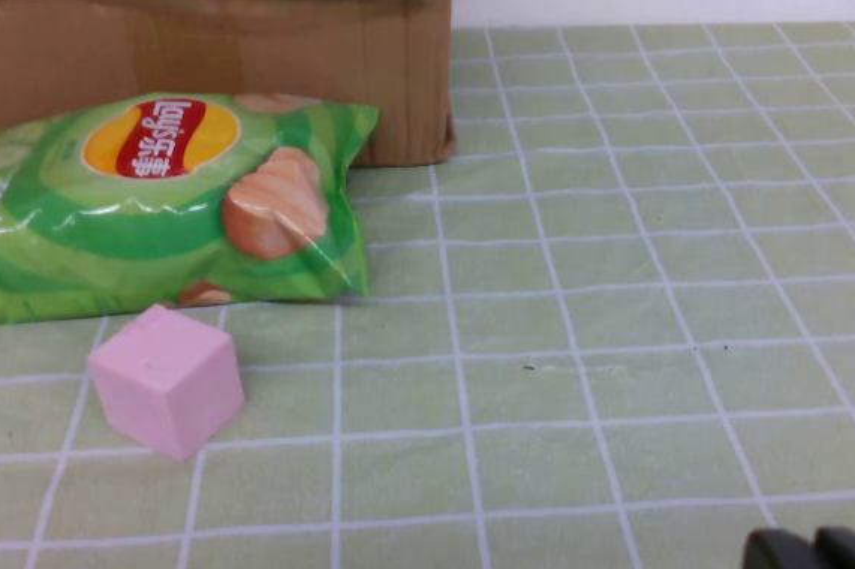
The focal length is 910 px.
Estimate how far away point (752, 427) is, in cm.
35.0
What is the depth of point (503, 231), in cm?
44.2
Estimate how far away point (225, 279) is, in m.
0.378
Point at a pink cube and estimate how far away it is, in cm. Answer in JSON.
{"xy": [168, 382], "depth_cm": 31.2}
